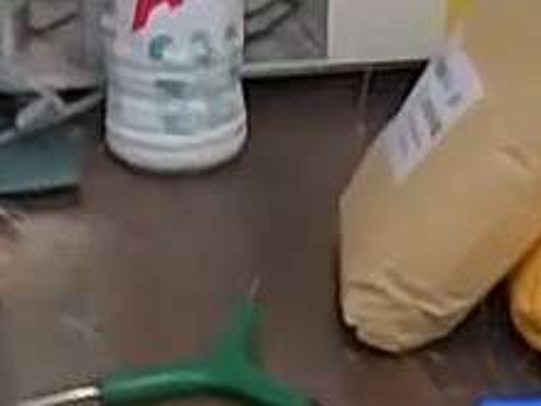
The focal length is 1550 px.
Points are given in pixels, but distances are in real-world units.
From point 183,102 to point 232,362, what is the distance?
200 millimetres

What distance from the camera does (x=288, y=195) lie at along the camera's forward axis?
2.378 feet

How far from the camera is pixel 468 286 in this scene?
0.58 metres

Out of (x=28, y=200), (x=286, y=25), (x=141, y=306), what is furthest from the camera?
(x=286, y=25)

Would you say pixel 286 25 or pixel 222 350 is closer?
pixel 222 350

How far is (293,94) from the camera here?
0.84m

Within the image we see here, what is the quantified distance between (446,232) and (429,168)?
0.03 metres

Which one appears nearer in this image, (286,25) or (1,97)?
(1,97)

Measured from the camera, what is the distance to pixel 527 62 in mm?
574

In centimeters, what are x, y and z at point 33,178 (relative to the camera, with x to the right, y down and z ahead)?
(-11.2, -1.2, 74.9)

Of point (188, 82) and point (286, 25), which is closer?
point (188, 82)

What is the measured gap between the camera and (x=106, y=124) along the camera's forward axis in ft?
2.53

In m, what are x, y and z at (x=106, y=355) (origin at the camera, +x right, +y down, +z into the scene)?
(-0.061, 0.057, 0.590)

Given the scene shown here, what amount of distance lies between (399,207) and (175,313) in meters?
0.10

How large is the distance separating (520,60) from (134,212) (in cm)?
22.9

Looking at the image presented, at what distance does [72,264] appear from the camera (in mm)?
676

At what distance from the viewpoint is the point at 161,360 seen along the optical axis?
0.58m

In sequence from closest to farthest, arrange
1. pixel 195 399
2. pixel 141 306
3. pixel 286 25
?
pixel 195 399, pixel 141 306, pixel 286 25

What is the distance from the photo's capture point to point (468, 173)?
580mm

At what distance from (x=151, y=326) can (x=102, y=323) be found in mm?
27

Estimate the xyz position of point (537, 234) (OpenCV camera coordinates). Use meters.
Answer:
(0.099, 0.012, 0.571)

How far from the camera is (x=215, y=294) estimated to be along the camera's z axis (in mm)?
630

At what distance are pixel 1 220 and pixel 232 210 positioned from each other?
0.10 m
